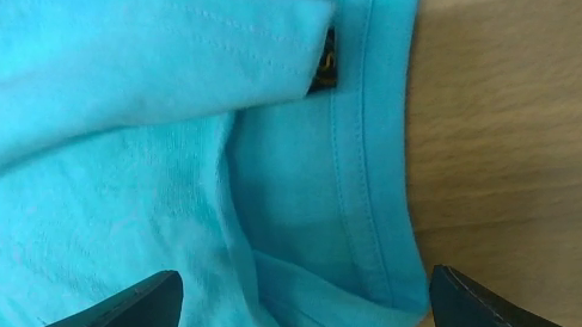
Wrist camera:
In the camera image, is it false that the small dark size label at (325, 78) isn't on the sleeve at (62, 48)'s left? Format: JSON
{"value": "no"}
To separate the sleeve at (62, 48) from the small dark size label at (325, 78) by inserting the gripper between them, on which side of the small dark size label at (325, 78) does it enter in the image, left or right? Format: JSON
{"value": "left"}
